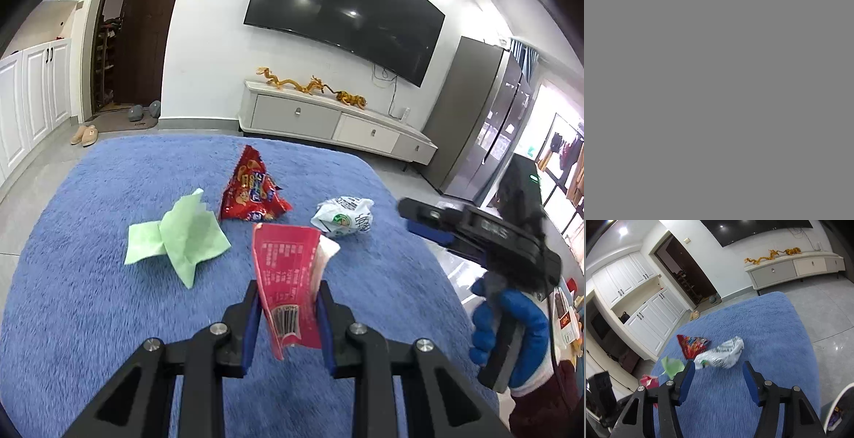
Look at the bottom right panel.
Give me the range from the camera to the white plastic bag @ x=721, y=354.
About 18.7cm
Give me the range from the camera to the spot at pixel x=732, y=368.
About 19.7cm
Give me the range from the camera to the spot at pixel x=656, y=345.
About 163.8cm
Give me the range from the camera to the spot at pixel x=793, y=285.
About 99.5cm
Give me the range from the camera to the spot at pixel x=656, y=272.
About 175.6cm
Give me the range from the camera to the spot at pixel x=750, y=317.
About 26.7cm
